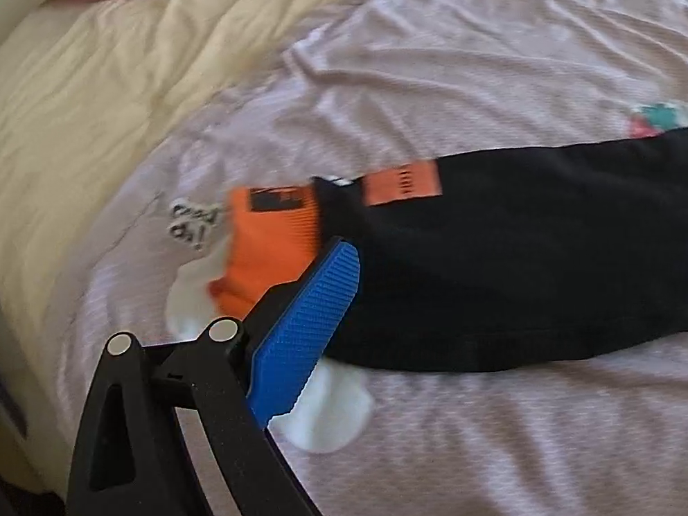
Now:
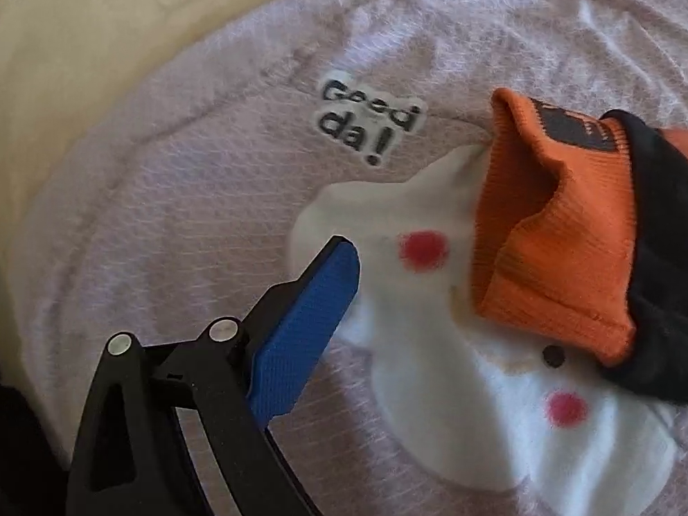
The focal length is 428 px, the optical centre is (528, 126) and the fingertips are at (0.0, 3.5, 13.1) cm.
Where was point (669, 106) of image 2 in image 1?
[380, 153]
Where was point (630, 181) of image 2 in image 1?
[313, 224]
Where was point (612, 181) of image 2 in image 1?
[300, 227]
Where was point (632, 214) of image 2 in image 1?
[314, 245]
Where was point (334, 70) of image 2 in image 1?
[176, 199]
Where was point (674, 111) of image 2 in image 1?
[384, 156]
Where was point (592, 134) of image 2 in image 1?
[287, 199]
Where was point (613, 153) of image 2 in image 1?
[301, 208]
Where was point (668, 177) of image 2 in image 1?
[340, 215]
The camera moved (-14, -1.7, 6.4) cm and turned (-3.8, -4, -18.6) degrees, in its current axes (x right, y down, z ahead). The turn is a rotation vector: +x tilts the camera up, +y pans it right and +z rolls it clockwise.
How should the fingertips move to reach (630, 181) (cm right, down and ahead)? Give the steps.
Match in image 1: (313, 224)
Lens distortion: too large to triangulate
Depth by eye ≈ 14.3 cm
Right of the camera = (x - centre x) · depth / focal length = (630 - 528) · 14.3 / 428 = 3.4 cm
Down from the camera = (y - centre y) · depth / focal length = (181 - 126) · 14.3 / 428 = 1.8 cm
Offset = (right, down, depth) - fingertips = (3.4, 1.8, 14.3) - (0.0, 3.5, 13.1) = (3.4, -1.7, 1.2) cm
Between the fingers? no
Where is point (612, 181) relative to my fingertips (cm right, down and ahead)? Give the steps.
Match in image 1: (300, 227)
Lens distortion: too large to triangulate
Depth by eye ≈ 13.8 cm
Right of the camera = (x - centre x) · depth / focal length = (612 - 528) · 13.8 / 428 = 2.7 cm
Down from the camera = (y - centre y) · depth / focal length = (181 - 126) · 13.8 / 428 = 1.8 cm
Offset = (right, down, depth) - fingertips = (2.7, 1.8, 13.8) - (0.0, 3.5, 13.1) = (2.7, -1.7, 0.7) cm
Between the fingers? maybe
